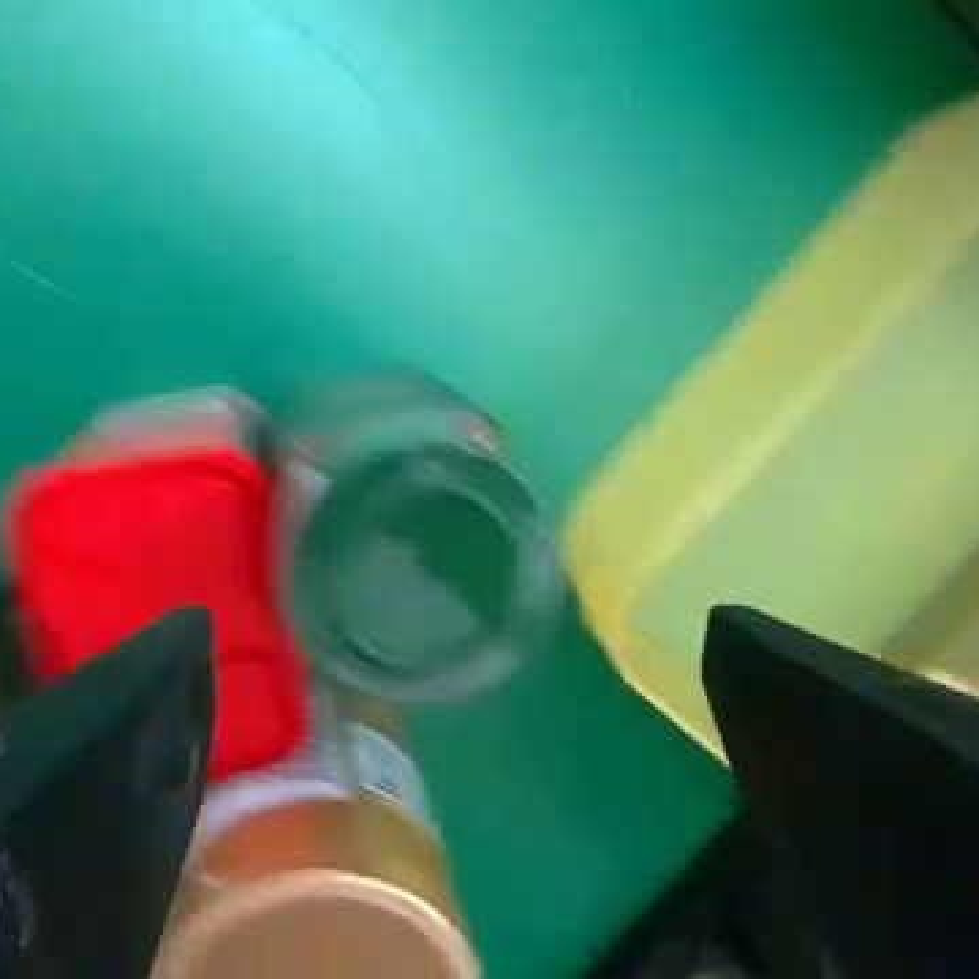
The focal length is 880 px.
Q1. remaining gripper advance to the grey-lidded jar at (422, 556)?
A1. 0.038 meters

